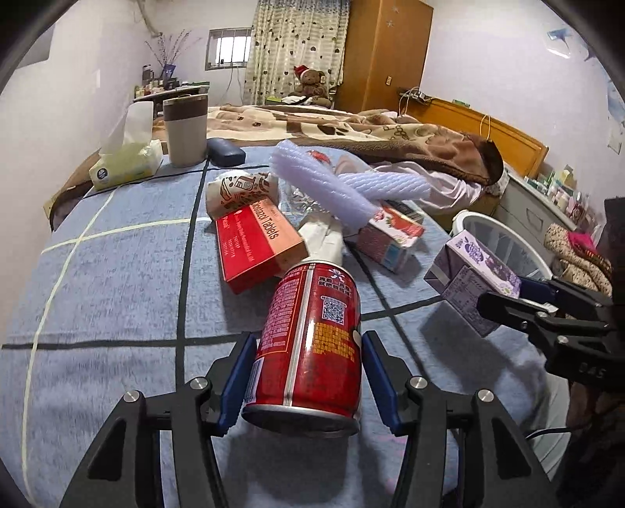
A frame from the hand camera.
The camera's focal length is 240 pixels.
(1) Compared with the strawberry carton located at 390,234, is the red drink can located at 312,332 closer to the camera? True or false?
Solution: True
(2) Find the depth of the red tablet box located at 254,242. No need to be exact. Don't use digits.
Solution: One hundred seventy-four millimetres
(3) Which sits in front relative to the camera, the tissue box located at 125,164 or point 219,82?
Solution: The tissue box located at 125,164
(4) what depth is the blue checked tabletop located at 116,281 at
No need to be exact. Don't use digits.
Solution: One hundred seventy millimetres
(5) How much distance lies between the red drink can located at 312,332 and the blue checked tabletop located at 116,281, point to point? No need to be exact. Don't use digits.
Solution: One hundred ninety-five millimetres
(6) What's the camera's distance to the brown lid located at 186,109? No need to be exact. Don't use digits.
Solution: Three hundred millimetres
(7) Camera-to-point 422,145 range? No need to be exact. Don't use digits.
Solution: Seven hundred ninety-six millimetres
